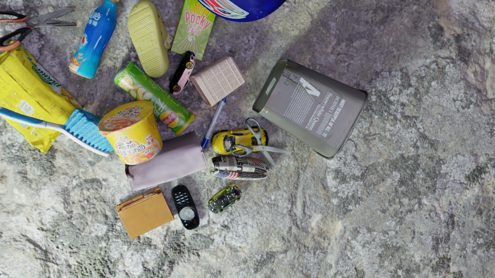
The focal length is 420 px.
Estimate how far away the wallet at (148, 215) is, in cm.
113.0
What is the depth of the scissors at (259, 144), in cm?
111.7
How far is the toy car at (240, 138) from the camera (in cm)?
113.4
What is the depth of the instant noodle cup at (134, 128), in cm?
100.1
